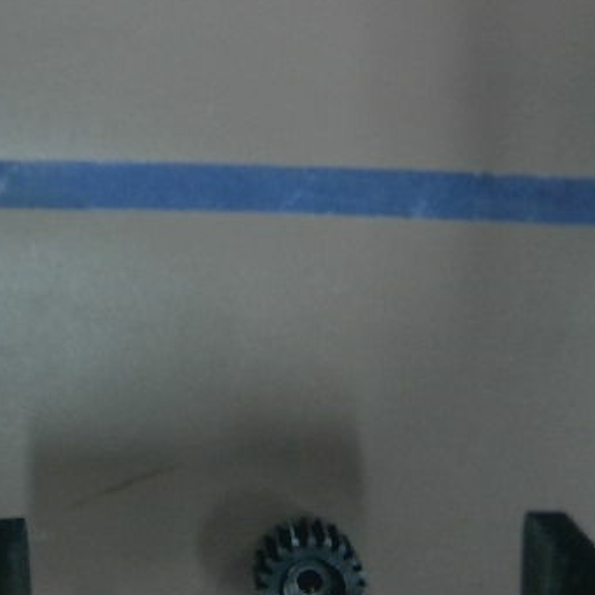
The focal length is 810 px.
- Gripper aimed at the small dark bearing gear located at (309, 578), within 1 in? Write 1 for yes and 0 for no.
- 1
